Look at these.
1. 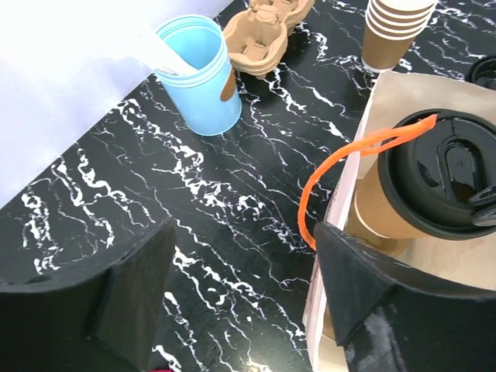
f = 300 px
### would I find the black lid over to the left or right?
right

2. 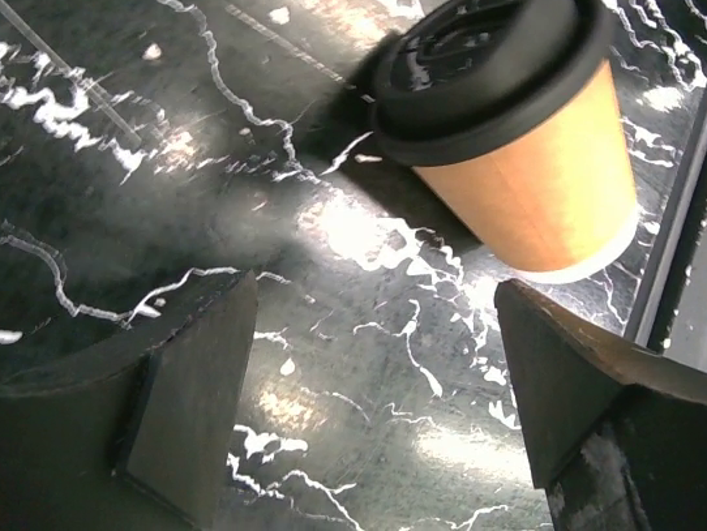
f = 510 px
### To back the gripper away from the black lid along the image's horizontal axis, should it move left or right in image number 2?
left

